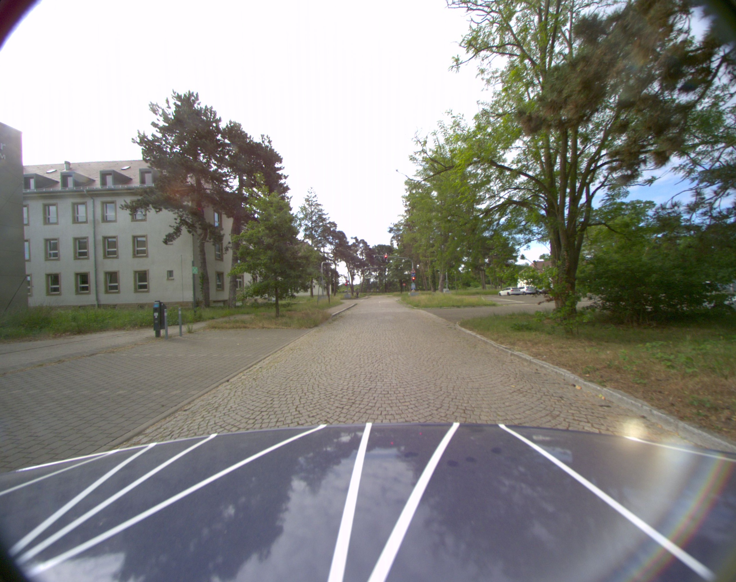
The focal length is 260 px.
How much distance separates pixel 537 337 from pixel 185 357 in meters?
10.2

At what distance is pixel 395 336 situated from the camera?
30.6 feet

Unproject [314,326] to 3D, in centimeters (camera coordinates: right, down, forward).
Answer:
(-267, 157, 1266)

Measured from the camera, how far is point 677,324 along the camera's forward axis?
25.2ft

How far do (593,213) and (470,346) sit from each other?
23.3 feet

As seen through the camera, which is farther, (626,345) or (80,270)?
(80,270)

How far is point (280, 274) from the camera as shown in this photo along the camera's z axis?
1396 cm

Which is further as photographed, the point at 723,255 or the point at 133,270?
the point at 133,270

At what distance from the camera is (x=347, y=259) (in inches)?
2353

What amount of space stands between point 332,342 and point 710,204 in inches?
402

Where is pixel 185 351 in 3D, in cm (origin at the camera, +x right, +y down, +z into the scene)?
(-576, 180, 810)

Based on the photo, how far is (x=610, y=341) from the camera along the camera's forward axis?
671cm

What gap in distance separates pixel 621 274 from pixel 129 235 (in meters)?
35.7

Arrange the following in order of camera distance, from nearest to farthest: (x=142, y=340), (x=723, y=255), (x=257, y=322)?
1. (x=723, y=255)
2. (x=142, y=340)
3. (x=257, y=322)

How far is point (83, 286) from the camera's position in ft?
84.2

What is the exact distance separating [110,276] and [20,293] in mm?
15301

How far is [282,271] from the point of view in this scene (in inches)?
544

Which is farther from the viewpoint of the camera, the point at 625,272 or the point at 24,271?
the point at 24,271

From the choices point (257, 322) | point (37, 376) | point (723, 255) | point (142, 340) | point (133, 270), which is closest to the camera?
point (37, 376)

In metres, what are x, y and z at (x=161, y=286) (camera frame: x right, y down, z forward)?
(-20.32, -0.67, 25.20)

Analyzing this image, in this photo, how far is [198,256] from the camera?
25826mm

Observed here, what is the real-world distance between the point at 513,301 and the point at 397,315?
16.4m

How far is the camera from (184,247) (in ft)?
82.0
